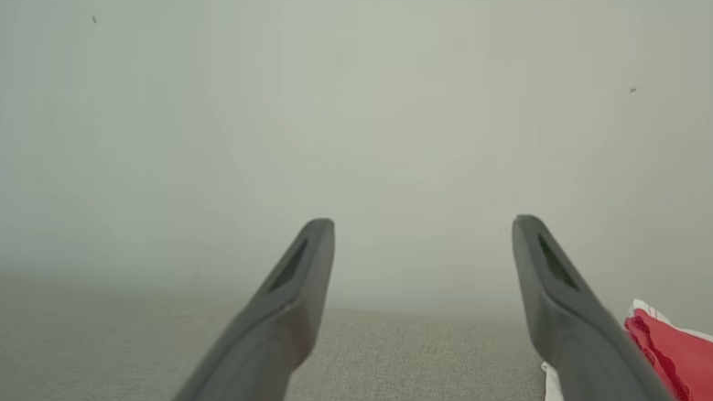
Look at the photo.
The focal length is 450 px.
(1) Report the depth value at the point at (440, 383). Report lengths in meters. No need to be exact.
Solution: Around 0.32 m.
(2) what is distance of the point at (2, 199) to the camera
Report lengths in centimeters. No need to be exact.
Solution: Around 66 cm.
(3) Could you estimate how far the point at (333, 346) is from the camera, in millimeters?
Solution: Around 368 mm.
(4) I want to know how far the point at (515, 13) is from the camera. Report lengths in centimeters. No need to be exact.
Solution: Around 44 cm.
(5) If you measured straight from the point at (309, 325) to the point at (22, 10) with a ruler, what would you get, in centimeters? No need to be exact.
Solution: Around 65 cm.
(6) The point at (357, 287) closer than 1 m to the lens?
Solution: Yes.
